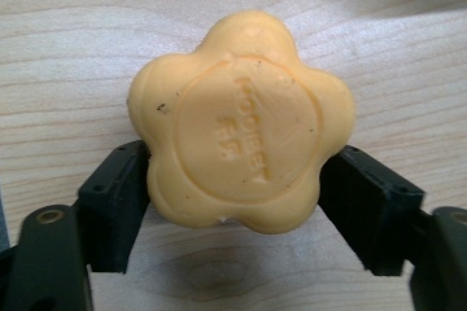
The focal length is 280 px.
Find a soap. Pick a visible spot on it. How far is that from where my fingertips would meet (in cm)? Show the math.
Where the fingertips would meet: at (230, 160), depth ≈ 11.2 cm
Soap: at (241, 114), depth ≈ 7.2 cm
Ahead = object depth − fingertip depth = 7.2 − 11.2 = -4.0 cm
Right of the fingertips ≈ 0.0 cm
Down from the fingertips ≈ -1.2 cm
Total distance = √(ahead² + right² + down²) = √((-4.0)² + 0.0² + (-1.2)²) = 4.2 cm
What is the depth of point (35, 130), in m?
0.10
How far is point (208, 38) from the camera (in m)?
0.07
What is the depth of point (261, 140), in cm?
7.3
